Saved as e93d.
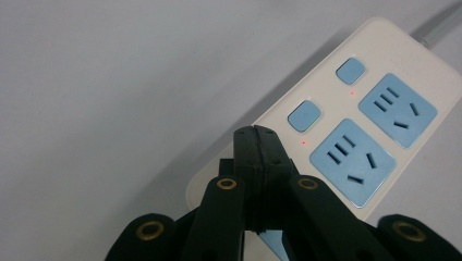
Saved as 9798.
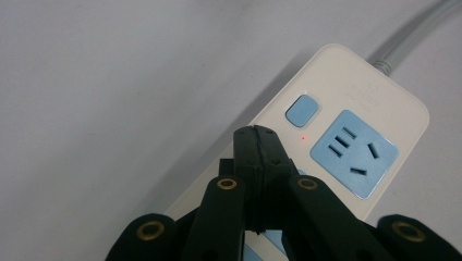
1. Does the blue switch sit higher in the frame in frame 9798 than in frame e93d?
No.
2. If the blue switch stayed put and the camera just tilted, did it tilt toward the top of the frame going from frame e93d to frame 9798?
Yes.
